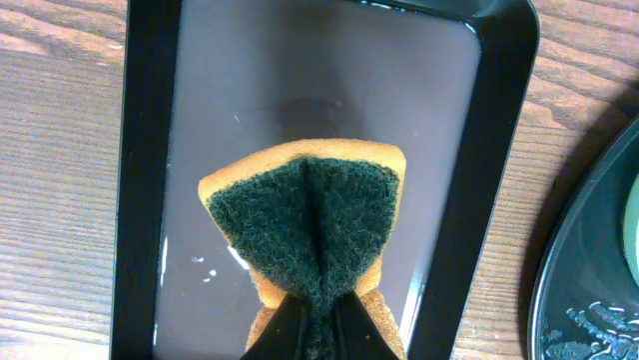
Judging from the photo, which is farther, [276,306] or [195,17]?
[195,17]

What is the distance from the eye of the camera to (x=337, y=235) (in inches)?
3.26

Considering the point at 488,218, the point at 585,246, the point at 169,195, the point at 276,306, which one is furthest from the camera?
the point at 585,246

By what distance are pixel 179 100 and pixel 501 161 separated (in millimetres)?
179

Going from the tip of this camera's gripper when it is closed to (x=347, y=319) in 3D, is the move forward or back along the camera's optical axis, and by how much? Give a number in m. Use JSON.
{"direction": "back", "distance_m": 0.027}

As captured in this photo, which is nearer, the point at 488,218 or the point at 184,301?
the point at 488,218

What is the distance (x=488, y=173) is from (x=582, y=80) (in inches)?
3.87

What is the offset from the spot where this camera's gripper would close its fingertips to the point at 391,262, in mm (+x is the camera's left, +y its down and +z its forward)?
(-47, 20, 117)

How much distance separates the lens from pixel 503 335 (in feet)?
0.775

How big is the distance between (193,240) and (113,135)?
7.7cm

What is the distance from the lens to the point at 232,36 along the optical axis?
18.0 centimetres

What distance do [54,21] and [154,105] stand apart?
7.6cm

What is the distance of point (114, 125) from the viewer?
188mm

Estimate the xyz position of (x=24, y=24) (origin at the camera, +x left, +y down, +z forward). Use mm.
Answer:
(161, -84, 174)

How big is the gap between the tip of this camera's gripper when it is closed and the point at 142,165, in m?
0.124

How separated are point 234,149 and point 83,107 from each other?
89 mm

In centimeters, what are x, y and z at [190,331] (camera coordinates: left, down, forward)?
(8.8, 10.0, 21.4)

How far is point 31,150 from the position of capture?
18.7cm

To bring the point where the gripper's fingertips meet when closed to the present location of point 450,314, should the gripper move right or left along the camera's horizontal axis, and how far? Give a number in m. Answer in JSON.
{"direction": "right", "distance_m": 0.077}

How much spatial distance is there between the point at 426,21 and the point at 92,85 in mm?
194

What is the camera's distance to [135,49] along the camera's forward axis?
0.477ft

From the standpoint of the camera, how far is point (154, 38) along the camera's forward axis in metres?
0.158

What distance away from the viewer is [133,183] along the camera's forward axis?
16.2 centimetres

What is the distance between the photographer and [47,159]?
189 millimetres

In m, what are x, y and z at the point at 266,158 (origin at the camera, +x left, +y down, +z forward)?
(0.015, -0.006, 0.086)

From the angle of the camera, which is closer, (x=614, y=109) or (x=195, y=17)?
(x=195, y=17)

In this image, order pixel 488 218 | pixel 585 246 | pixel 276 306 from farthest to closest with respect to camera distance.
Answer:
pixel 585 246, pixel 488 218, pixel 276 306
